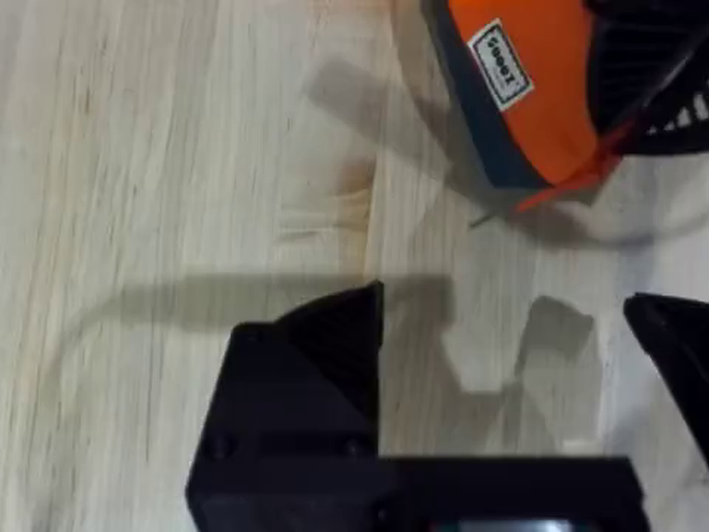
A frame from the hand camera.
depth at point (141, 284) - 270 millimeters
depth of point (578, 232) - 288 millimeters
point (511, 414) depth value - 277 millimeters
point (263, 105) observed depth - 282 millimeters
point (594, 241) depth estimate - 289 millimeters
